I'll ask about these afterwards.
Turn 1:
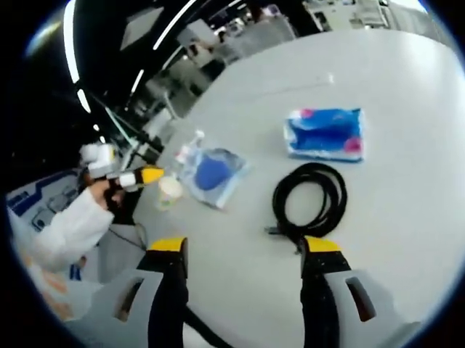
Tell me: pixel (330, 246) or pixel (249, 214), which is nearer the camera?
pixel (330, 246)
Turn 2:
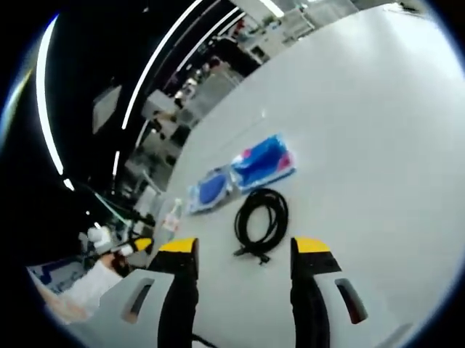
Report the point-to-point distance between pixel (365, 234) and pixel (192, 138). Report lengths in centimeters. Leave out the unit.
105.6
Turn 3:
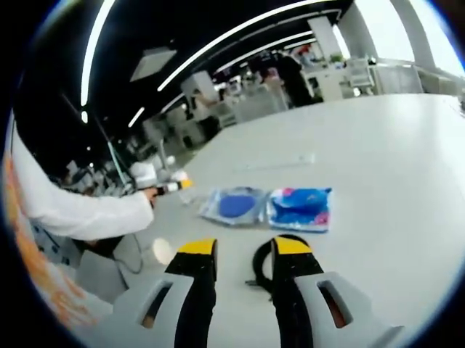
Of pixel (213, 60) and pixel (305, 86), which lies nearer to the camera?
pixel (305, 86)
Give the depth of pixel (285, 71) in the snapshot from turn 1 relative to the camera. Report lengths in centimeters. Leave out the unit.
43.3
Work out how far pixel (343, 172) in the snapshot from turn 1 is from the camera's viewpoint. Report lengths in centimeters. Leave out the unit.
18.5
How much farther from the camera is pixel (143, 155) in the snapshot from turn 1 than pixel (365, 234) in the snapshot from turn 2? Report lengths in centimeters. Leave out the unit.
137.5
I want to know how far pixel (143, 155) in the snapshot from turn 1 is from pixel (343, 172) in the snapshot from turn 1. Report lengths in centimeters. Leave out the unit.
182.0
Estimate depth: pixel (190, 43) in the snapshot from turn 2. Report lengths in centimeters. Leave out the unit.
342.7
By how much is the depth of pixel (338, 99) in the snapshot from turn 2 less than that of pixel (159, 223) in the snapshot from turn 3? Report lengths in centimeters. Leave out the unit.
26.7
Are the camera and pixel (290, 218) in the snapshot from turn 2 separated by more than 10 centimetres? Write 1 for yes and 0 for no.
1
